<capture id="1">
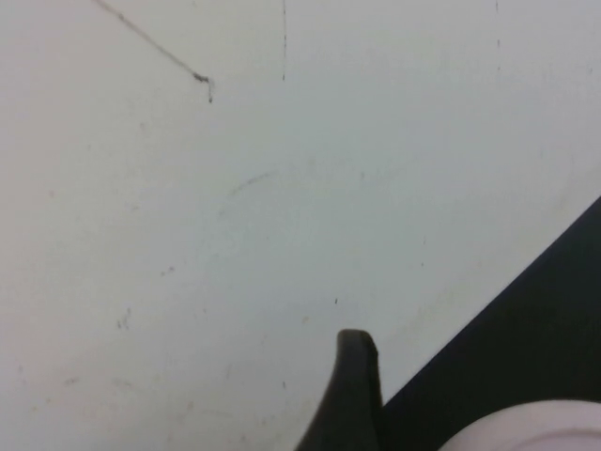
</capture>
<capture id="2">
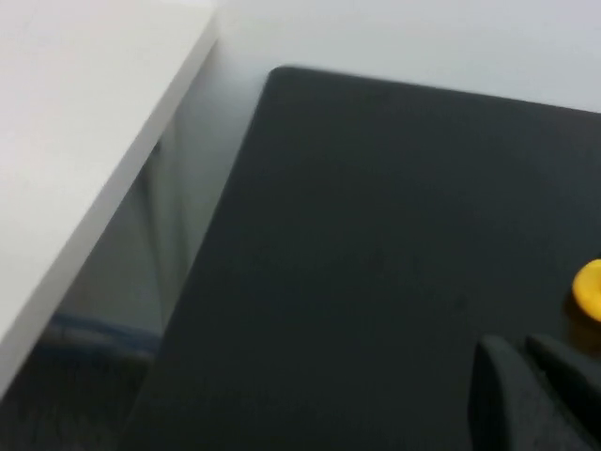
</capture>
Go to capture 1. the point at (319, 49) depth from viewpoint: 19.8 cm
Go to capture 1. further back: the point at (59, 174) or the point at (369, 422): The point at (59, 174)
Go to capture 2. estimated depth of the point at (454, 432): 35.0 cm
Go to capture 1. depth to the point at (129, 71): 17.1 cm
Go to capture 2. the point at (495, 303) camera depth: 43.3 cm
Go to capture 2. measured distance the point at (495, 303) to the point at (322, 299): 13.1 cm
